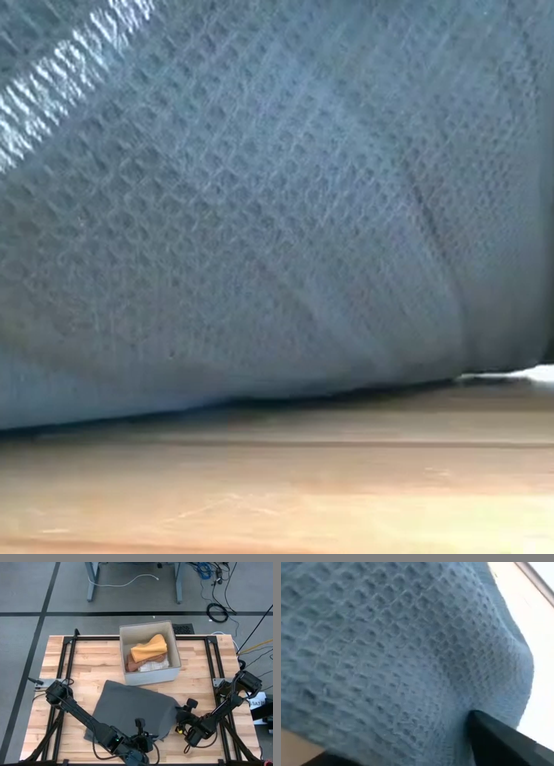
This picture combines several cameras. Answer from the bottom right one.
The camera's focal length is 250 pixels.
* **lateral correction for the towel at pixel (355,636):** Left
